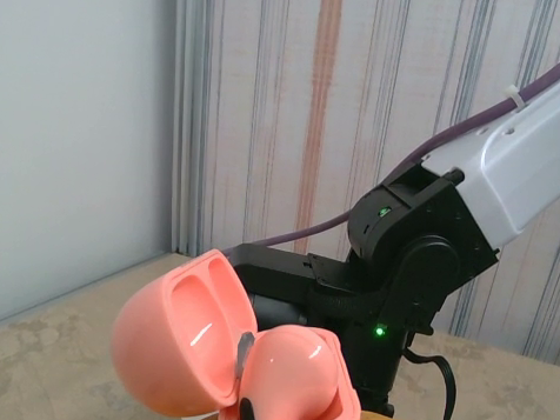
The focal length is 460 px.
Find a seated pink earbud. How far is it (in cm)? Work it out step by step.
Position in the image: (290, 373)
Opposite edges: (241, 379), (337, 379)
Size in the image = 337 - 241 = 96 px
True size ~ 1.5 cm
Distance from the camera = focal length * true size / size in the image = 460 * 1.5 / 96 = 7.2 cm
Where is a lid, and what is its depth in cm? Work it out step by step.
Position in the image: (180, 328)
Opposite edges: (154, 281), (222, 408)
Size in the image = sqrt((222 - 154)**2 + (408 - 281)**2) = 144 px
True size ~ 2.3 cm
Distance from the camera = focal length * true size / size in the image = 460 * 2.3 / 144 = 7.3 cm
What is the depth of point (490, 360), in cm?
64.1
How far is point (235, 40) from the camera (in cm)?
78.5
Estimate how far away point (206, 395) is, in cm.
7.1
